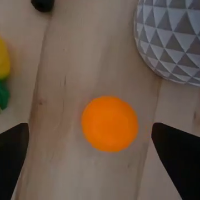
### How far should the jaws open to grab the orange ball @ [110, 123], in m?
0.052

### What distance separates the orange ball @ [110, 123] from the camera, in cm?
16.0

